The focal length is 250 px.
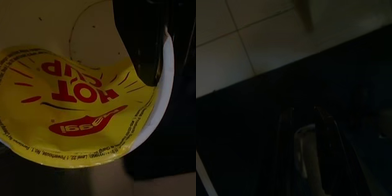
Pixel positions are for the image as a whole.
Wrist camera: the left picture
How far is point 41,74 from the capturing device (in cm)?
13.5

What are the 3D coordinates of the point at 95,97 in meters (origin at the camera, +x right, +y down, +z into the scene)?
(-0.001, 0.000, 0.135)

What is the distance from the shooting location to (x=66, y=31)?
159mm

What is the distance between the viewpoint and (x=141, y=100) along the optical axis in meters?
0.119

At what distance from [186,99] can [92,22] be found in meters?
0.475

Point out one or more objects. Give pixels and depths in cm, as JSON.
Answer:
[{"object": "noodle cup", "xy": [59, 63], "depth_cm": 14.6}]

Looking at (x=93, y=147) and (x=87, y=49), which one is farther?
(x=87, y=49)

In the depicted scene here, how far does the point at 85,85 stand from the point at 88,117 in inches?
1.04

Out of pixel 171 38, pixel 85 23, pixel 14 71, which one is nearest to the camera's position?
pixel 171 38

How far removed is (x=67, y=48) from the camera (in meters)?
0.163

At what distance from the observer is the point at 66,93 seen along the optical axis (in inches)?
5.23

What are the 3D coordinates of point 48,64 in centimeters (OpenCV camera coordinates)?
(-2.7, -1.8, 14.1)

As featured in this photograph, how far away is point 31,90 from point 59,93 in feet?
0.047

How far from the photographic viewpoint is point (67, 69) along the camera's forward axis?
14.5cm

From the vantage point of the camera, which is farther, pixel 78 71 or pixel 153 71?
pixel 78 71

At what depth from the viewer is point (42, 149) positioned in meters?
0.095

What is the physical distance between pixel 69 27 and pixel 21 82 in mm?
56

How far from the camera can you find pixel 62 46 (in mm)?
161
